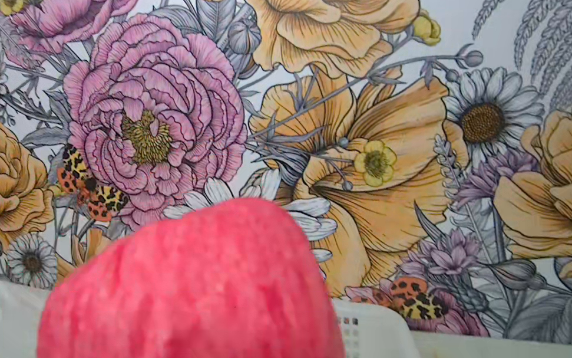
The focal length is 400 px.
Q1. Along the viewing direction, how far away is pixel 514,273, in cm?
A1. 67 cm.

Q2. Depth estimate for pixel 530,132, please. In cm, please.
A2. 62 cm.

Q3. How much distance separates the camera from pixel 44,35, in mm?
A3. 629 mm.

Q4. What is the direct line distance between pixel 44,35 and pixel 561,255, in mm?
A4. 872 mm.

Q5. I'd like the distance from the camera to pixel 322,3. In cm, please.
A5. 59 cm.

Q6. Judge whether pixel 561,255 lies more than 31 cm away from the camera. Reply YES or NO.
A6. YES.

